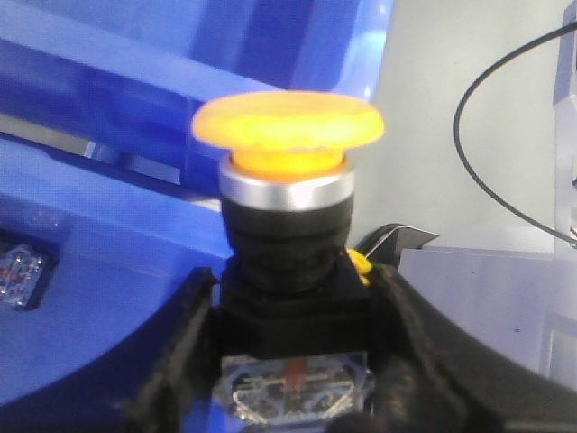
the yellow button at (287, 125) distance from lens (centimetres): 8
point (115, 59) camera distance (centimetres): 16
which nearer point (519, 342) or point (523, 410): point (523, 410)
